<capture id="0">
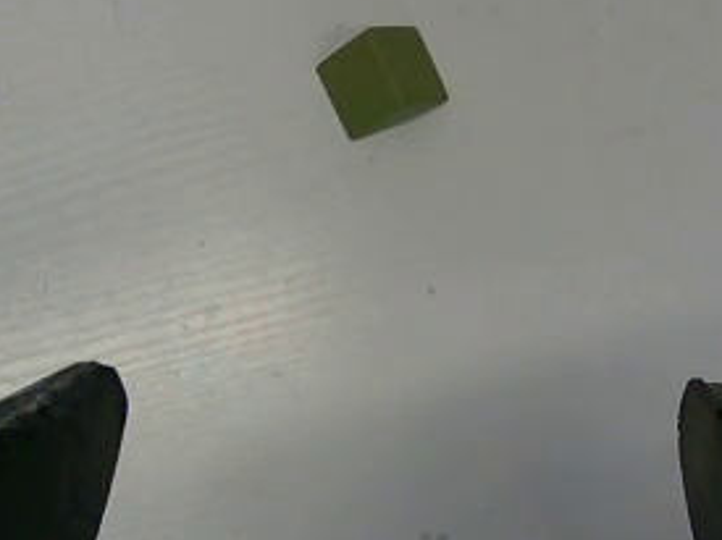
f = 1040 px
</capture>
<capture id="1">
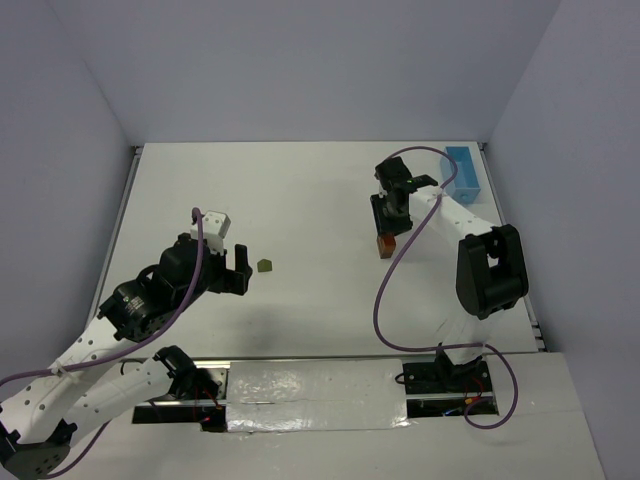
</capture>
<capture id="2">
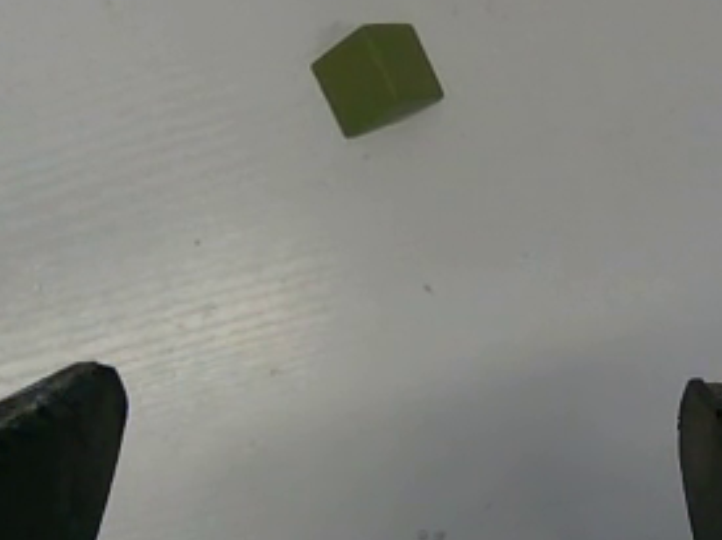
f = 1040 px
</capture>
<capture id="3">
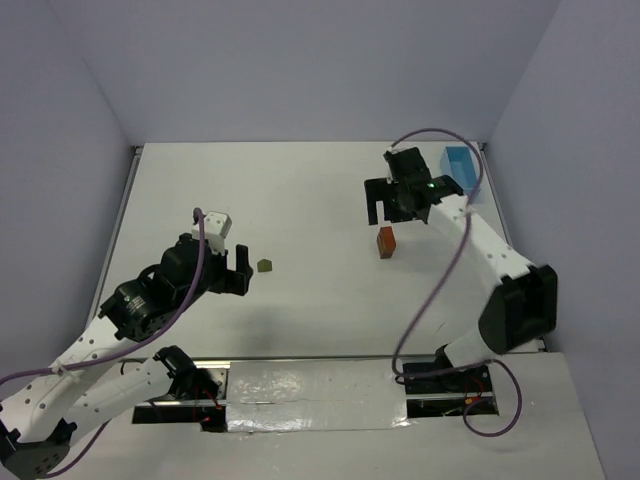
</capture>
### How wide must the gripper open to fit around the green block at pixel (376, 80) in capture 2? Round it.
Best guess: 4 cm.

